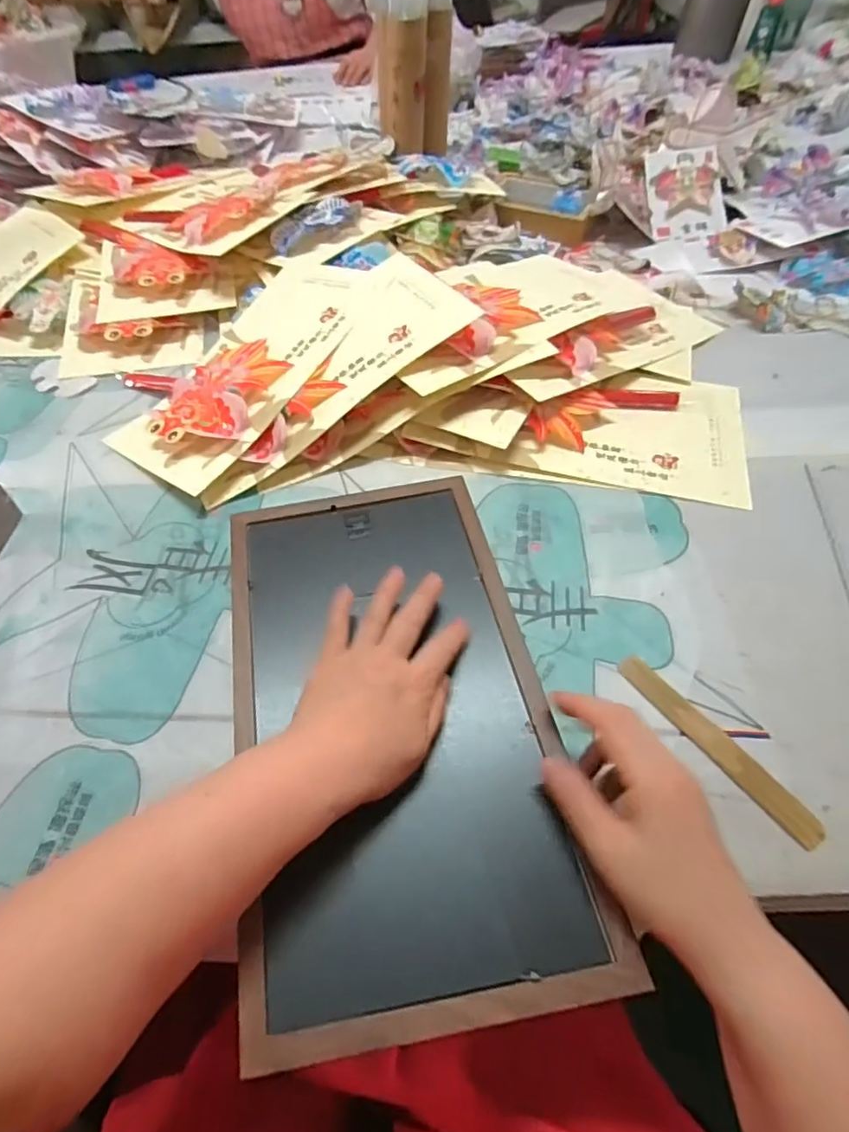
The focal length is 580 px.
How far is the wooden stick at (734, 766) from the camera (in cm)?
39.1
